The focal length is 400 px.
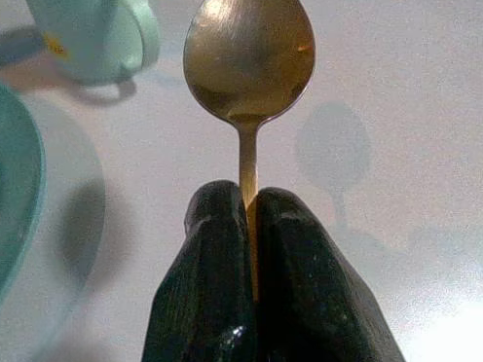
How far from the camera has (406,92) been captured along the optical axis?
0.837 feet

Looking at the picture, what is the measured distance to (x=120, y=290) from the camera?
0.17 meters

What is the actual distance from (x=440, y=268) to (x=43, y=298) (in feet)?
0.59

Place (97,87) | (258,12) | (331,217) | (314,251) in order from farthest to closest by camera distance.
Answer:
(97,87) → (331,217) → (258,12) → (314,251)

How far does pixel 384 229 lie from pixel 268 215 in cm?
13.1

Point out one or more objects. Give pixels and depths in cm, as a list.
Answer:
- gold spoon (248,43): 12.4 cm

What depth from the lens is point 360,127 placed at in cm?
23.5

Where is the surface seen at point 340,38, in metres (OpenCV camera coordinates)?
(0.071, -0.103, 0.287)

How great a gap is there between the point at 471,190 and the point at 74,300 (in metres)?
0.20

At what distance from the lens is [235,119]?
0.12 meters

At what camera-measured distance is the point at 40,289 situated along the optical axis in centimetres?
16.9

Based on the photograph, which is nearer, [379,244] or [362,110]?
[379,244]

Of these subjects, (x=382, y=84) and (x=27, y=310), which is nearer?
(x=27, y=310)

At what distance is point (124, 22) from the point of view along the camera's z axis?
0.23 m

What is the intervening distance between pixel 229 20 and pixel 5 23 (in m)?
0.24

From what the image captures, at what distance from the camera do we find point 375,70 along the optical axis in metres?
0.27

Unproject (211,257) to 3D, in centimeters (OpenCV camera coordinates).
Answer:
(-0.5, 1.3, 6.7)

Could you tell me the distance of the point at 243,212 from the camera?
84 millimetres
